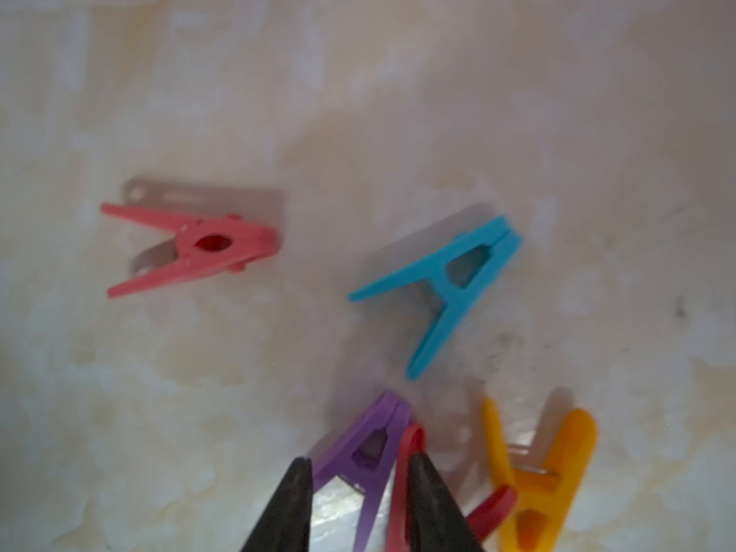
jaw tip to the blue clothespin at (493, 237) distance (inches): 2.9
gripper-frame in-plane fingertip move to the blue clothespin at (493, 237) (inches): 1.4 to the right and 2.3 up
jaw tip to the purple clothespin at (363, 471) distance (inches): 0.5
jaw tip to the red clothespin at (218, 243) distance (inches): 3.2
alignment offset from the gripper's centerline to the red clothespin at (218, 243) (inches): 1.9 to the left and 2.0 up
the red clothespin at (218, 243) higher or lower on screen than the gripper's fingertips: higher
